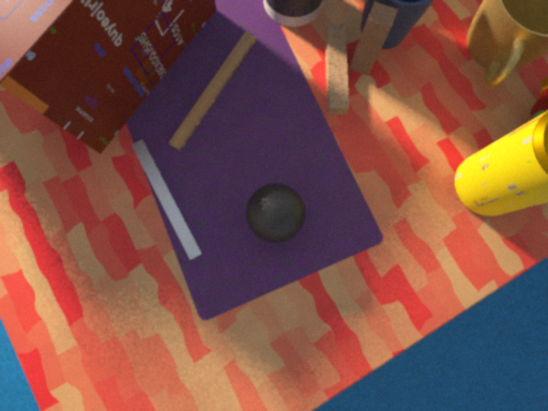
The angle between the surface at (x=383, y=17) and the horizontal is 1°.
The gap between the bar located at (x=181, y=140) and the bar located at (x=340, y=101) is 78 millimetres.
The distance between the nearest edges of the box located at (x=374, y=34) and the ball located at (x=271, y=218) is 160 millimetres.
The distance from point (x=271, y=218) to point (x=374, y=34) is 200 millimetres.
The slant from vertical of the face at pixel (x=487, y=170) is 0°.
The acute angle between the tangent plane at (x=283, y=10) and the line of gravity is 0°.
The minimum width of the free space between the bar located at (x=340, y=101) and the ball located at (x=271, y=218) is 100 millimetres.
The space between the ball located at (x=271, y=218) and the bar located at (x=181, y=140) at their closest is 98 millimetres.
